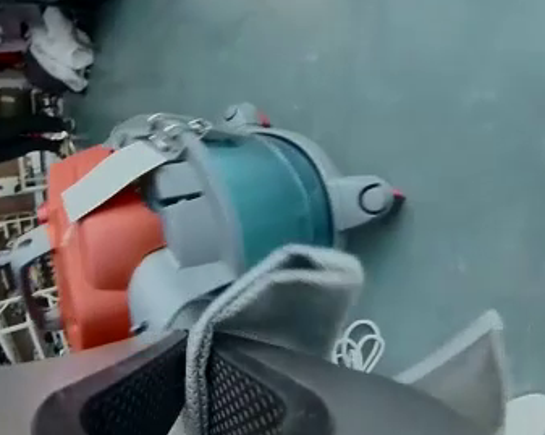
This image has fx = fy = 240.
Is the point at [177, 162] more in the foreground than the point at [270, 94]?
yep
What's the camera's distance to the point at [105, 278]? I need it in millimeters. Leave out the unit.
112
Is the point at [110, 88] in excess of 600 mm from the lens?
yep
